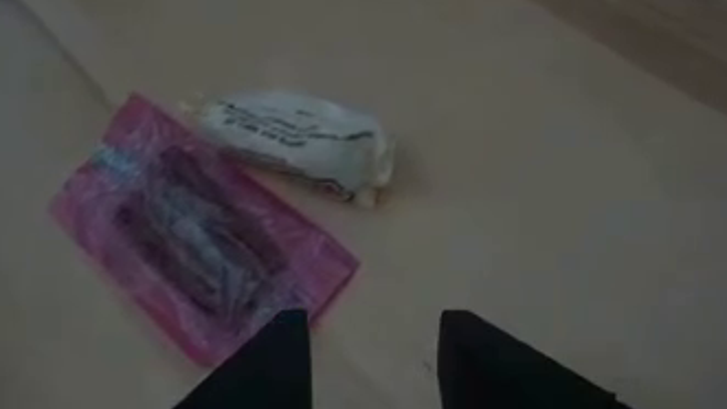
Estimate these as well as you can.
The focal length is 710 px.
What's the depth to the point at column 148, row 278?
8.9 inches.
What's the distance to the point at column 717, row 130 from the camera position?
7.3 inches.
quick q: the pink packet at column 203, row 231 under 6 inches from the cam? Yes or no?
No.
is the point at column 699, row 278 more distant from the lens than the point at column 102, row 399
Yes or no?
No.
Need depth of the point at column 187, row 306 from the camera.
8.6 inches.
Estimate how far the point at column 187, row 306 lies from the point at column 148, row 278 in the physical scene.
0.7 inches.
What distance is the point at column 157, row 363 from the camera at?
8.6 inches.
